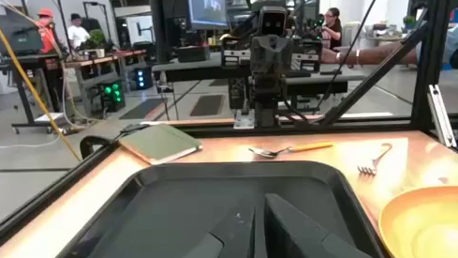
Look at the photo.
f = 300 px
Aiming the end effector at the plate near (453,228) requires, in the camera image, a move down.
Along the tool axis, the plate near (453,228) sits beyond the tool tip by two hundred sixteen millimetres.
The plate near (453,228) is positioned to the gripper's right.
